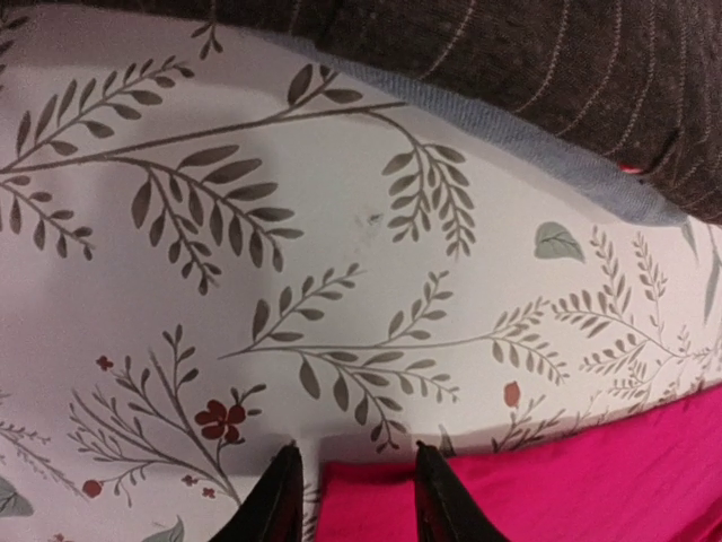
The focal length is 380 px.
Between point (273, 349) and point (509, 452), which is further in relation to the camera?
point (509, 452)

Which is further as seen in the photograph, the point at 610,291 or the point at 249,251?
the point at 610,291

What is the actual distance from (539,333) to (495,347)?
1.7cm

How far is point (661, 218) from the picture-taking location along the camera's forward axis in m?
0.087

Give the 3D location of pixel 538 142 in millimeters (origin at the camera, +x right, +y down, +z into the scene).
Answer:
(40, -27, 76)

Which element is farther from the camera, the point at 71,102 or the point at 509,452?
the point at 509,452

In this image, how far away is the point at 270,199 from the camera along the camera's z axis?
8.2 cm

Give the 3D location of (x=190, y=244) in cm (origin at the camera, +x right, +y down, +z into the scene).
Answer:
(-3.7, -0.5, 8.0)

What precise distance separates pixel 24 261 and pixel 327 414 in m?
0.087

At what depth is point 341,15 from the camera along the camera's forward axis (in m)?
0.044

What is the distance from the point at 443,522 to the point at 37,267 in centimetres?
10.6

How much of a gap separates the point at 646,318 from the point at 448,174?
0.107 m

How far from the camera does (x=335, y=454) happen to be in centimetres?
9.7

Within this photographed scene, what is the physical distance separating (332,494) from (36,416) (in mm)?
88

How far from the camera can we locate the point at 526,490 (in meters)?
0.118

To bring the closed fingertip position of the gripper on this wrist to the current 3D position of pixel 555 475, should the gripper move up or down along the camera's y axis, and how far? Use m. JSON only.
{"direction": "down", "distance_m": 0.030}

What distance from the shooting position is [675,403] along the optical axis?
0.461 ft

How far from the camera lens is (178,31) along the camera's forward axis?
7.0cm

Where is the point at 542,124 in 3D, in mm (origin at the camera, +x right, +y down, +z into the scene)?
(34, -26, 62)

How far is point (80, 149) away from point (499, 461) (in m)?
0.149

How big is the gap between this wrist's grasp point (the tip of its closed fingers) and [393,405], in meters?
0.018

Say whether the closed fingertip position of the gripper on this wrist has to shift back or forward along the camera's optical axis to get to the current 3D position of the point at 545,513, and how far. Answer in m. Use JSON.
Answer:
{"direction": "forward", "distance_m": 0.031}

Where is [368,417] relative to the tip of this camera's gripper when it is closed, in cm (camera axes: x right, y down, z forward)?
(0.2, -1.1, 0.4)

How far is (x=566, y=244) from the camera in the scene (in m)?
0.104

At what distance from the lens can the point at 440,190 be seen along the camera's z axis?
3.60 inches
